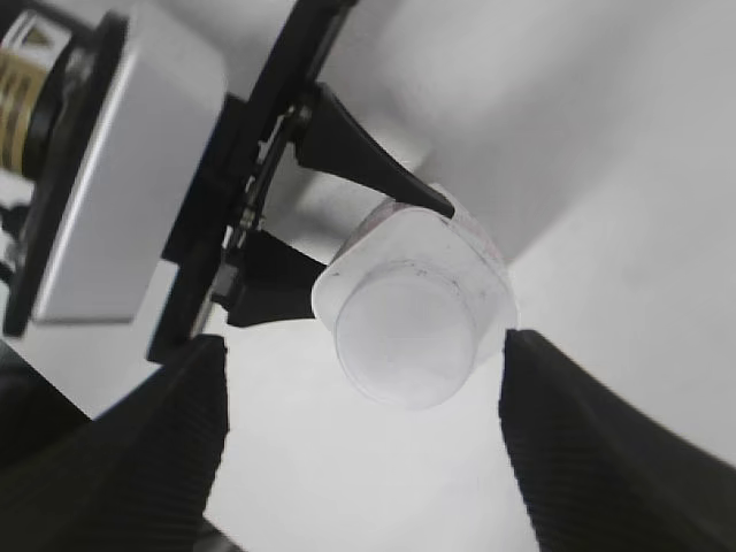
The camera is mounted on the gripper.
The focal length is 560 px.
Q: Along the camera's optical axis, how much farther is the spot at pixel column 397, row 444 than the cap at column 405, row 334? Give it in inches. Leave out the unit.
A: 5.8
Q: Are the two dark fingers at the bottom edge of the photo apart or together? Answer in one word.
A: Apart
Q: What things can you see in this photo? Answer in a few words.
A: robot gripper, pale round-topped object, dark fingers, white surface
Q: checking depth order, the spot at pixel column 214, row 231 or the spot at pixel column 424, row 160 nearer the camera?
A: spot at pixel column 214, row 231
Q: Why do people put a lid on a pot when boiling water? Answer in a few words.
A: To heat it faster
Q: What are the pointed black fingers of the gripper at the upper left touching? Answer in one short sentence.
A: They are touching a pale object with a round white top.
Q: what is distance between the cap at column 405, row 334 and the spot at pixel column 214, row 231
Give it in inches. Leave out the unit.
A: 3.1
